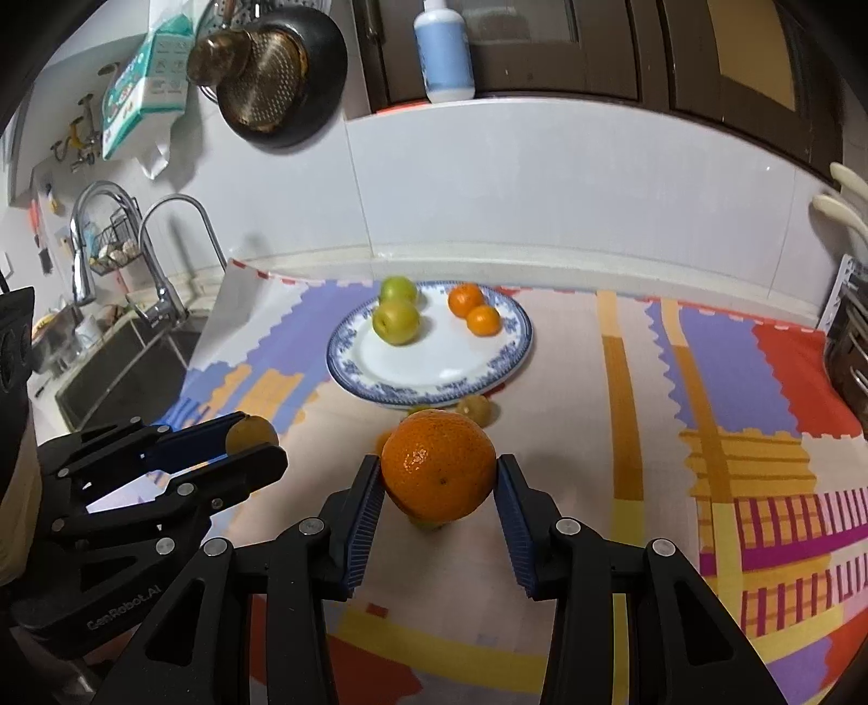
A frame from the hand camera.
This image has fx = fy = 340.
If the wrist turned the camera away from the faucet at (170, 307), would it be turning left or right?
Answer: right
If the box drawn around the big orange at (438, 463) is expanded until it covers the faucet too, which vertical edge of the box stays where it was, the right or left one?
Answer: right
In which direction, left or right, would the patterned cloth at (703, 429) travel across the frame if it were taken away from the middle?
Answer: right
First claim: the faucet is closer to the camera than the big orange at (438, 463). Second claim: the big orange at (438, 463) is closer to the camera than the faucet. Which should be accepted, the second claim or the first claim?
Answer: the second claim
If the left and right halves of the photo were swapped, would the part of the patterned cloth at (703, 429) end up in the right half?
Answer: no
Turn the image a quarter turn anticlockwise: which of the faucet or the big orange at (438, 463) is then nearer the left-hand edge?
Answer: the faucet
